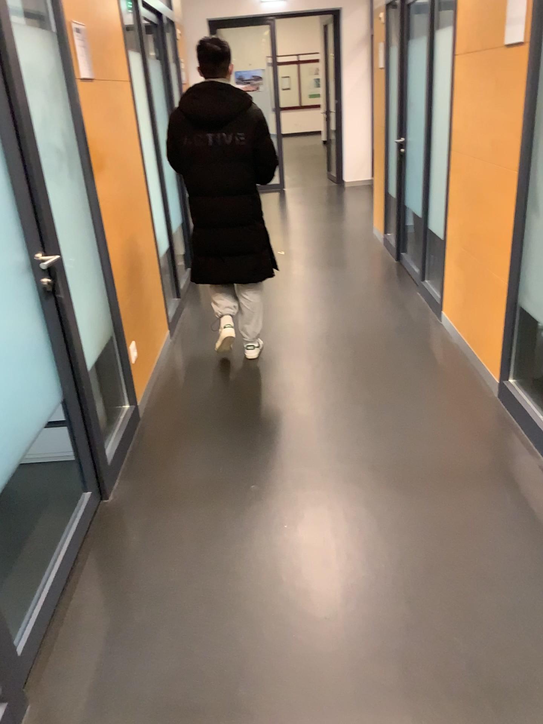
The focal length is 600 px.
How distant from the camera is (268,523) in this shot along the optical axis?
2256 millimetres

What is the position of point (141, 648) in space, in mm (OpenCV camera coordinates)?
(-381, 867, 1774)

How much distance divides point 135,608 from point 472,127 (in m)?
2.77

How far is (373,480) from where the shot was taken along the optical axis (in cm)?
244

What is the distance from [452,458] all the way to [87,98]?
85.9 inches

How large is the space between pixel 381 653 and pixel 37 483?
5.30 feet

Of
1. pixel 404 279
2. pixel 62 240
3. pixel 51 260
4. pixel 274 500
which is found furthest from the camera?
pixel 404 279

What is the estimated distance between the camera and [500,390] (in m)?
2.83

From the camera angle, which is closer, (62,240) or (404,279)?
(62,240)

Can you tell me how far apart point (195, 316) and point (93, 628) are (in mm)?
2805

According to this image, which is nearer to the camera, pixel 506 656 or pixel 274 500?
pixel 506 656

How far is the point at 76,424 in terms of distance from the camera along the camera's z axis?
2229 millimetres

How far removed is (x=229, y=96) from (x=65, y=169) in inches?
45.8

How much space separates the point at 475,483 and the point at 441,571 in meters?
0.52

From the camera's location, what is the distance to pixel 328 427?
2.86 metres

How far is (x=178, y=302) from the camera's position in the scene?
4.70 metres

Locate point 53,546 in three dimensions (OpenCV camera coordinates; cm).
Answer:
(-77, 68, 214)

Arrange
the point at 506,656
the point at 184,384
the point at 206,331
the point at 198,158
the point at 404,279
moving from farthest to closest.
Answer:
the point at 404,279 → the point at 206,331 → the point at 184,384 → the point at 198,158 → the point at 506,656

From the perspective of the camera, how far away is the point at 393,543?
6.88 feet

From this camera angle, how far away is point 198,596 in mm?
1942

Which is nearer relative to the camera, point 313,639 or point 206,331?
point 313,639

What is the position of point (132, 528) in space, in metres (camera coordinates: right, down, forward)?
(-0.52, 0.66, 2.28)

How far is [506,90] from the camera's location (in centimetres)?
260
